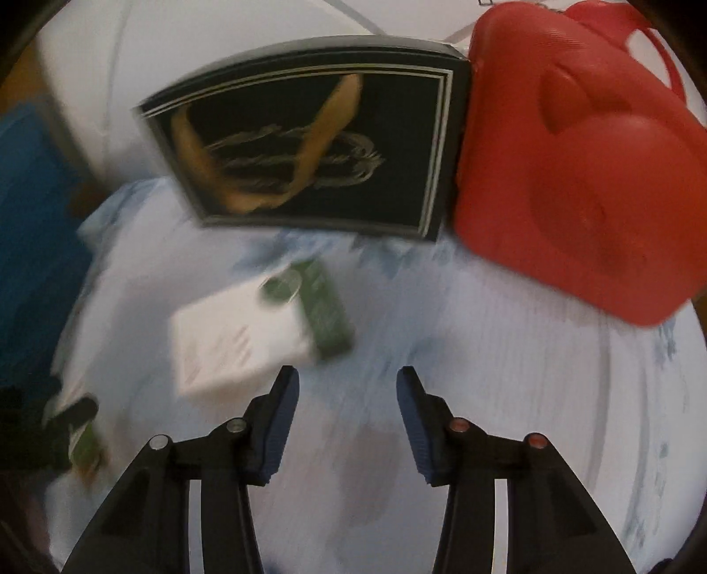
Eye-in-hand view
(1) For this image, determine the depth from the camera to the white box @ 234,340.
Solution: approximately 172 mm
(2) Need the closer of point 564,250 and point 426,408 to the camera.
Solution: point 426,408
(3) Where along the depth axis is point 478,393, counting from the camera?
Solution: approximately 174 mm
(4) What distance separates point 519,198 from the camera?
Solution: approximately 146 mm
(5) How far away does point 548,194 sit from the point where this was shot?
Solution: approximately 129 mm
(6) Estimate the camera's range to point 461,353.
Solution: approximately 191 mm
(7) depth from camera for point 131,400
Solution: approximately 181 mm
